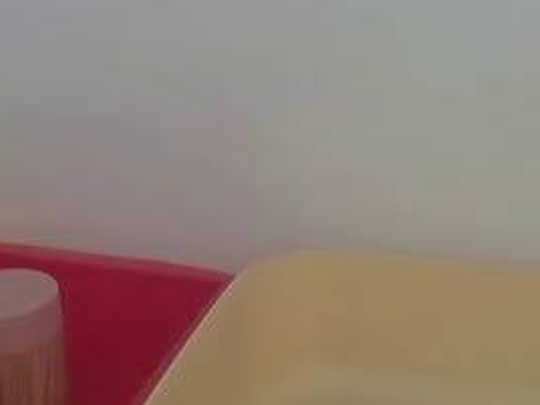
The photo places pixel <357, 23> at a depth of 38.0 cm.
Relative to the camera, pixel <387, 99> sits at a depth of 38.9 cm.
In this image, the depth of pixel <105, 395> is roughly 42.1 cm.
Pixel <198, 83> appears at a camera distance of 41.6 cm.
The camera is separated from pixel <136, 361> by 43.0 cm.
